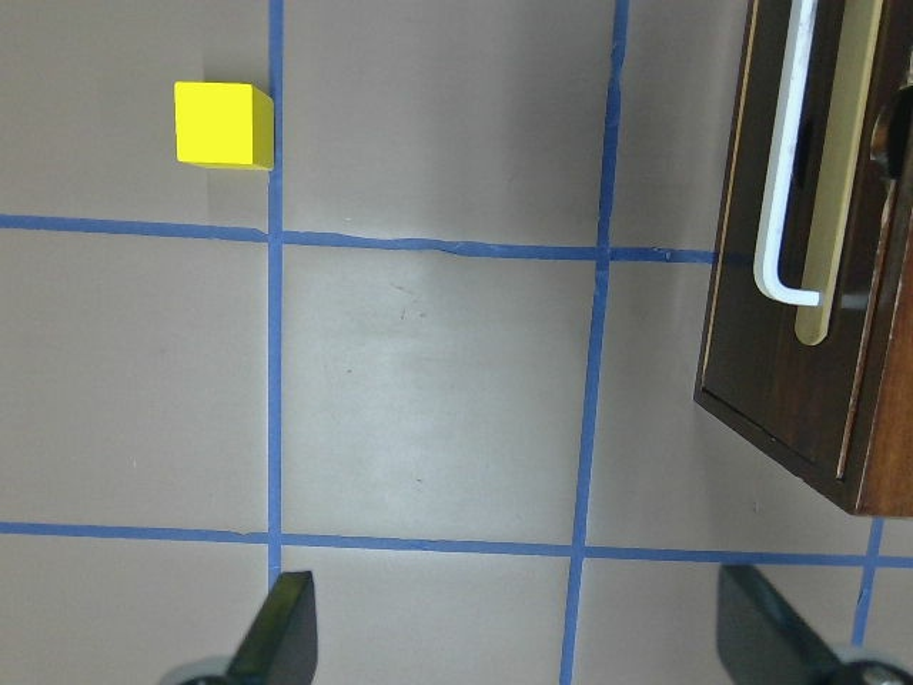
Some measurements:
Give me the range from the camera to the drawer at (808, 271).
34.7cm
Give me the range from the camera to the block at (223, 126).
41.8cm
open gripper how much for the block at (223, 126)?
6.4cm
